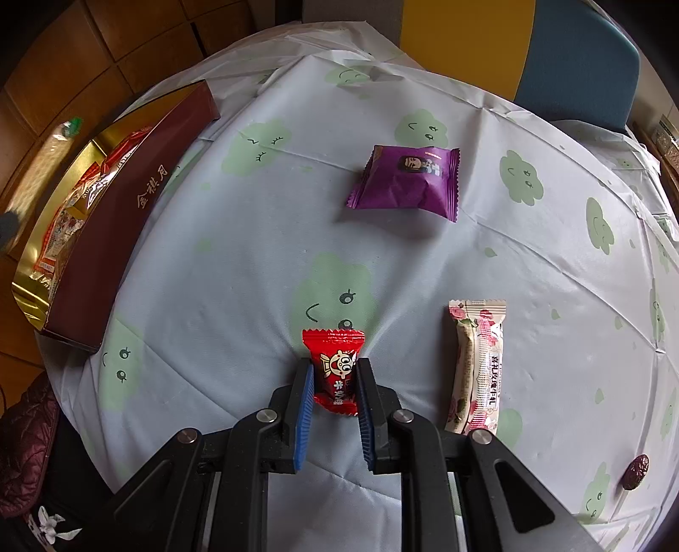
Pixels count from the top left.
depth of the spot at pixel column 117, row 272: 148 millimeters
direct distance the spot at pixel column 509, row 342–the spot at pixel column 371, row 353: 79 millimeters
measured depth of the pale blue tablecloth @ column 254, row 254: 148 millimeters
